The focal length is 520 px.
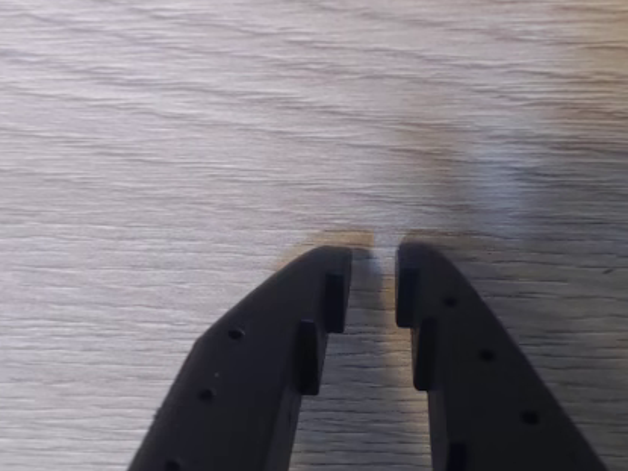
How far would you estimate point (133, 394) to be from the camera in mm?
118

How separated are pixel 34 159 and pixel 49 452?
6.5 cm

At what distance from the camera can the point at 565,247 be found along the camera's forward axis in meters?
0.115

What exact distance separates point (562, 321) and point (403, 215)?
43 millimetres

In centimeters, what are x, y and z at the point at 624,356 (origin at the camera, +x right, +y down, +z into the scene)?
(7.0, 2.7, 11.8)

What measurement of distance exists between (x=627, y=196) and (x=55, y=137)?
0.400 feet

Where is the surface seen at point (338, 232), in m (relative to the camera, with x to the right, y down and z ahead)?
(0.005, -0.001, 0.113)

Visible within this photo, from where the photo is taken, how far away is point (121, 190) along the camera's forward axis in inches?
4.34

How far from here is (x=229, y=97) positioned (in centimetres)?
10.8

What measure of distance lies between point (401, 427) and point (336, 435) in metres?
0.015

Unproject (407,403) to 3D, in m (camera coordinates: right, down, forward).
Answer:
(0.021, 0.038, 0.121)

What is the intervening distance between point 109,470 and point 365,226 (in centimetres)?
8.0

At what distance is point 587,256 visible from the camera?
0.115m

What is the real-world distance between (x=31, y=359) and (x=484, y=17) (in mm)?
122

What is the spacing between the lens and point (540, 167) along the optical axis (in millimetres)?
112

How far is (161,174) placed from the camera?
0.110m

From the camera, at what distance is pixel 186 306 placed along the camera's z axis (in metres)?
0.113

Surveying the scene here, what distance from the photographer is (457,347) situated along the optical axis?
0.287 ft
